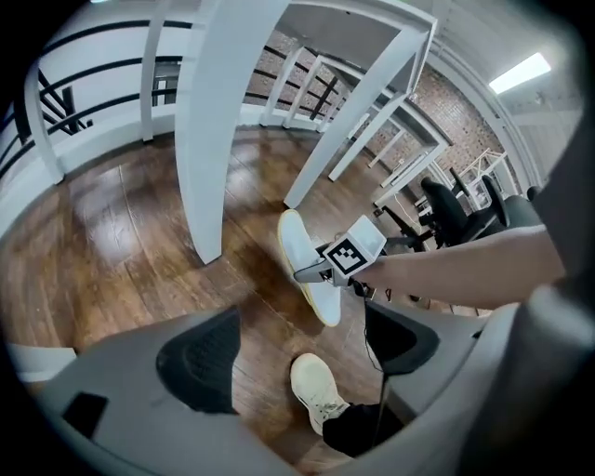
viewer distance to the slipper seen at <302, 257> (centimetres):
37
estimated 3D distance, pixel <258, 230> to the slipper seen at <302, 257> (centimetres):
20
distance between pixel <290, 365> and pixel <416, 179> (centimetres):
373
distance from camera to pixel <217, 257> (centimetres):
36
